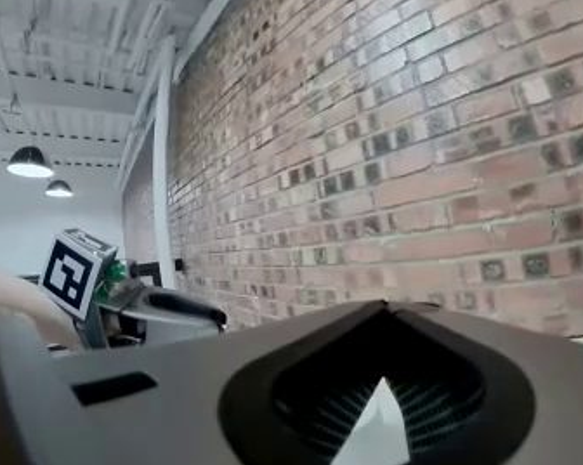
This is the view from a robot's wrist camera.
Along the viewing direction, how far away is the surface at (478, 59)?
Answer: around 33.2 centimetres
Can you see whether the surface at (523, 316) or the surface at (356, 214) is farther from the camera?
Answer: the surface at (356, 214)
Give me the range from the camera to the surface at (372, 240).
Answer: around 60.4 centimetres
